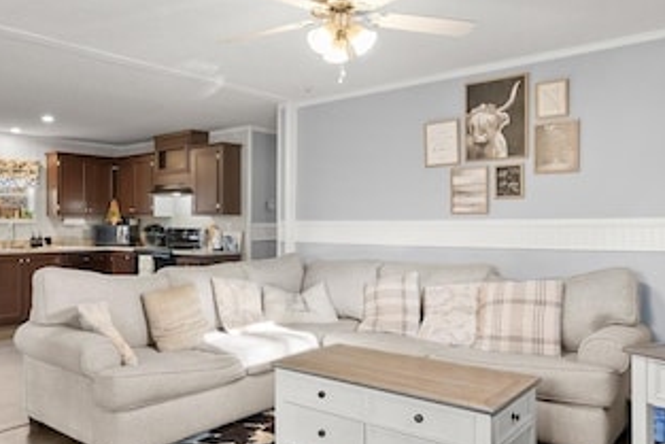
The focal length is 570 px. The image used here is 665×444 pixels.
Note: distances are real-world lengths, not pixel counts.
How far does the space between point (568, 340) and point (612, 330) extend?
0.37 meters

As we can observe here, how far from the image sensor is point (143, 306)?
3.51m

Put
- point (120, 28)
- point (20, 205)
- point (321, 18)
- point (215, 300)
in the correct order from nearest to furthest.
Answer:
1. point (321, 18)
2. point (120, 28)
3. point (215, 300)
4. point (20, 205)

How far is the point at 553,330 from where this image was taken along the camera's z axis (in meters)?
3.68

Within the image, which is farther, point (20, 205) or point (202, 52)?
point (20, 205)

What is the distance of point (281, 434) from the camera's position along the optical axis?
3052 millimetres

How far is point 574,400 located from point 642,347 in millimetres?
429

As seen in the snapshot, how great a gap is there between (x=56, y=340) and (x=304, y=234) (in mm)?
2891

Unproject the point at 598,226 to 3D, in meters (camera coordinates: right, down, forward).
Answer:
(1.69, 0.02, 4.06)

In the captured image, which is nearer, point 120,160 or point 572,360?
point 572,360

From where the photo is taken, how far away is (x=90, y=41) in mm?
3504

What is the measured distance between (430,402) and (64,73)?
11.6 feet

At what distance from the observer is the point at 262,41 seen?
365 cm

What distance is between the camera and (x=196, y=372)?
3.11 m

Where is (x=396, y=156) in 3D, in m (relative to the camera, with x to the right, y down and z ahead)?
(0.49, -0.56, 4.90)

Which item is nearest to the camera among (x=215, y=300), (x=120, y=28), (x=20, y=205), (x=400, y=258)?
(x=120, y=28)

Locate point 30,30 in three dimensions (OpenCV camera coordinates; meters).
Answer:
(-1.86, -1.18, 3.24)

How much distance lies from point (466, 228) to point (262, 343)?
1.85 metres

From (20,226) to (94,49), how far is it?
441 centimetres

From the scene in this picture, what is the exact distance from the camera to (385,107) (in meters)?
4.96

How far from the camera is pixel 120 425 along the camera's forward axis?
2.75 meters

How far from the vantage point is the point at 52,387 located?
310 centimetres
